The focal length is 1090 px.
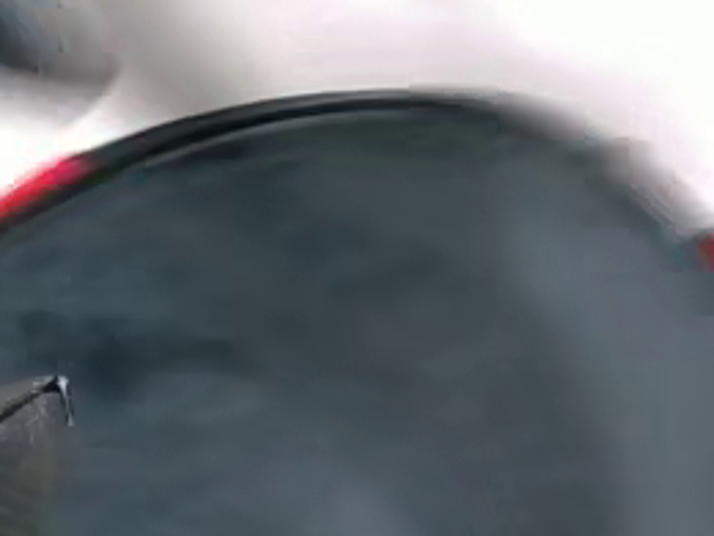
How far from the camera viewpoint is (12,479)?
8.8 cm

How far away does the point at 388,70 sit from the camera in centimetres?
25.1

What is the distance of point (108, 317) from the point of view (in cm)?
21.6

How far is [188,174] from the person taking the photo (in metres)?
0.226

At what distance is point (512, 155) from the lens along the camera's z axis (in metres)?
0.237

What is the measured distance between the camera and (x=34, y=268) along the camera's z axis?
217 mm

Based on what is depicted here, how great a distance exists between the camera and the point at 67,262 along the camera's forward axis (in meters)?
0.218

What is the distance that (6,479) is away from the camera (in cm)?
8.6

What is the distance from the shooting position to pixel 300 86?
250mm
